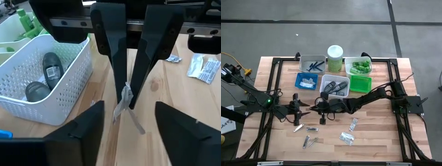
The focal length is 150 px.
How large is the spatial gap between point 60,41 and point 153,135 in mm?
202

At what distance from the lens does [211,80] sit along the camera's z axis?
12.16 inches

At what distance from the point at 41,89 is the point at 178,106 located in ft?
0.878

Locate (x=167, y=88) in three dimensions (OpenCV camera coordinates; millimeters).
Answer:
(122, 11, 314)

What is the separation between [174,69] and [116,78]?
0.940 ft

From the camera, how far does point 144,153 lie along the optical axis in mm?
229

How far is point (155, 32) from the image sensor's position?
0.114 m

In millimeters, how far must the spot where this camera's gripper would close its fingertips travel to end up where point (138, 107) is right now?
188

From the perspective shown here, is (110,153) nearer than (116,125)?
Yes

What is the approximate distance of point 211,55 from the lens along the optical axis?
1.198 feet

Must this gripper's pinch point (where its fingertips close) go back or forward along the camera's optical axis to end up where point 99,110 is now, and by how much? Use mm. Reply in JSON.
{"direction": "back", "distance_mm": 21}

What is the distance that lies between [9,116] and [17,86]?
6.5 cm

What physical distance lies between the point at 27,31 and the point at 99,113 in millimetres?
551

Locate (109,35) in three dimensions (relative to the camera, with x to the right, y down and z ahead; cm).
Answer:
(-0.1, -3.8, 11.9)

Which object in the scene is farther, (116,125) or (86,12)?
(116,125)

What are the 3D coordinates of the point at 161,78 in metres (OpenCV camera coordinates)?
(0.118, -0.011, 0.337)

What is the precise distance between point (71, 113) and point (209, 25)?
0.268 metres

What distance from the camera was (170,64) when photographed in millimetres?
364

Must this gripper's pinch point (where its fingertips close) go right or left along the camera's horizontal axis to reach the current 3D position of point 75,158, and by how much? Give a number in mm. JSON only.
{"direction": "left", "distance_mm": 27}

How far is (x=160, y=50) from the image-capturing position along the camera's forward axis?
0.139 metres

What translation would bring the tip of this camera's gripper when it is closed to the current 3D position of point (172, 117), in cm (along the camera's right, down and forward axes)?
(1.8, -0.1, -3.1)

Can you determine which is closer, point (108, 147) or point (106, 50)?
point (106, 50)

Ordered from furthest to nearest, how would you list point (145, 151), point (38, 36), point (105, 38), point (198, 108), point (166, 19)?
point (38, 36), point (198, 108), point (145, 151), point (105, 38), point (166, 19)

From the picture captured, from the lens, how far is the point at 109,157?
0.233 metres

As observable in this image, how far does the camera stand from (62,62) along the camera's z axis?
1.325 ft

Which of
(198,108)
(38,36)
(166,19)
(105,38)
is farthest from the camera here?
(38,36)

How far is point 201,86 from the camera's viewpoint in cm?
30.4
